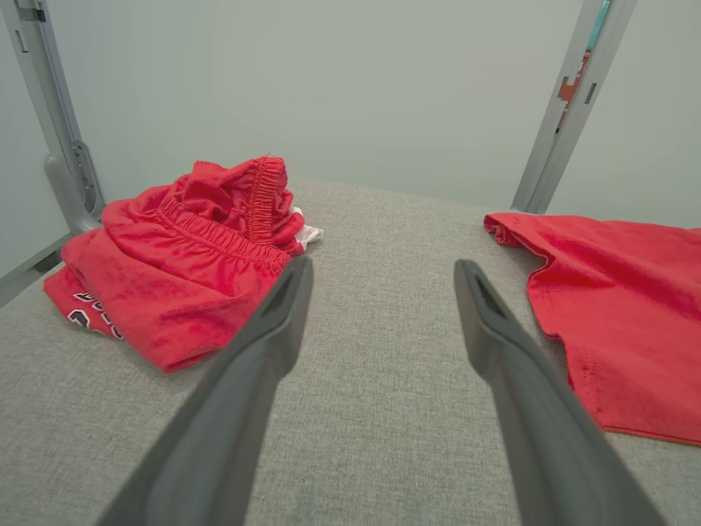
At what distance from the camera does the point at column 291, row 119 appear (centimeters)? 70 cm
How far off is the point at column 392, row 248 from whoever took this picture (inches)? 13 in
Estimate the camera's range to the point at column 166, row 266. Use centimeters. 22 cm
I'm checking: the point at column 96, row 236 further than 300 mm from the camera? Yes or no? No
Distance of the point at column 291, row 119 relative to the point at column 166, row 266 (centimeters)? 55 cm
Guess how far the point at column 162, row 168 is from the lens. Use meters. 0.81 m
